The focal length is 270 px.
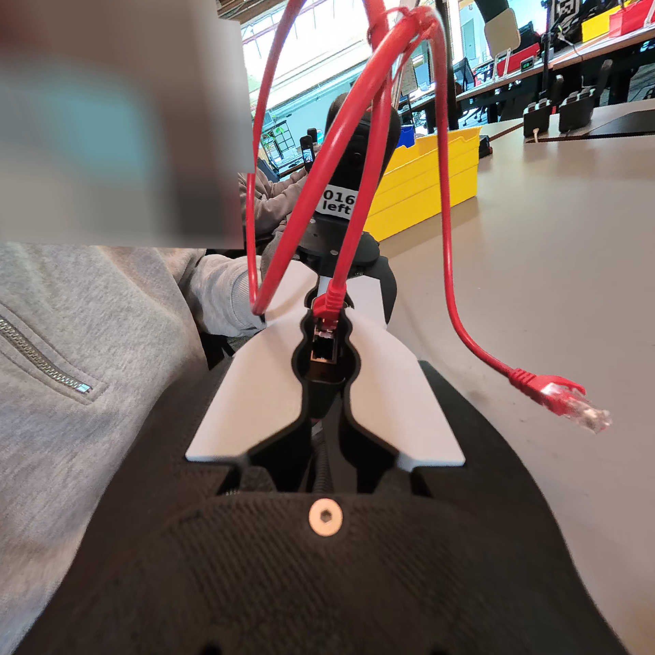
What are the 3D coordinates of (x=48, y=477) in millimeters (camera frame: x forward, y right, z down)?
(154, -156, 84)

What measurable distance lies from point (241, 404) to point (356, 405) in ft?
0.107

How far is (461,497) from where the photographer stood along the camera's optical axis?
0.058 metres

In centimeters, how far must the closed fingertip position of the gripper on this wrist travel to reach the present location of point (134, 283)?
23.6

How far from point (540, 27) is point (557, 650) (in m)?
5.731

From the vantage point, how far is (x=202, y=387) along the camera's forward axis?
3.25 inches

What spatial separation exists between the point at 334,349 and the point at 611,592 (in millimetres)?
151

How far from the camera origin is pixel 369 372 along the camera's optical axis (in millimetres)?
90

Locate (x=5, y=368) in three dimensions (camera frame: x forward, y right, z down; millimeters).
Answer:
(157, -183, 24)

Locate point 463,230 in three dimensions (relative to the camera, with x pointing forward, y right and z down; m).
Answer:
(0.412, 0.203, -0.145)

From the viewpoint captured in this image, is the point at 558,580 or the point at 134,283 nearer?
the point at 558,580

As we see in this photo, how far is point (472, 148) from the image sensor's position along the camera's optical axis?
44.0cm

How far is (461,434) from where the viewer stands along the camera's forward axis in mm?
71

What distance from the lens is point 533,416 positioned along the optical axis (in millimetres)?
176

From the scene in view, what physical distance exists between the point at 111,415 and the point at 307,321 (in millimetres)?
174

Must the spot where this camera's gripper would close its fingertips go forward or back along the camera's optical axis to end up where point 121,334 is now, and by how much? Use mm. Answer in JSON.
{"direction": "forward", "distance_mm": 82}

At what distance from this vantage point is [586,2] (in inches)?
67.54

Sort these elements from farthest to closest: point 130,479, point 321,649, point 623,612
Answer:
point 623,612
point 130,479
point 321,649

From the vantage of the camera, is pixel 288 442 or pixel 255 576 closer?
pixel 255 576

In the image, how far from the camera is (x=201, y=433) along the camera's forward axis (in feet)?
0.227

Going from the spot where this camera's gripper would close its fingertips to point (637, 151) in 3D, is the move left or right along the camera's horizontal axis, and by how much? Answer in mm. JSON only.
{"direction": "right", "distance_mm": 442}

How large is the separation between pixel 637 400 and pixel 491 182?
497 millimetres

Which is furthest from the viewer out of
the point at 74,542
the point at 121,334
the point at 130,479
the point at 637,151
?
the point at 637,151

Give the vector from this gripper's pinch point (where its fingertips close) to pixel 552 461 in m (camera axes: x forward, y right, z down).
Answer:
(0.008, 0.126, 0.082)

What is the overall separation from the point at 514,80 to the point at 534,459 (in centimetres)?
274.7

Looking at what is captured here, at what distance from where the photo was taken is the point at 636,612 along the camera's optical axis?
0.349 ft

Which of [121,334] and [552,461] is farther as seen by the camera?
[121,334]
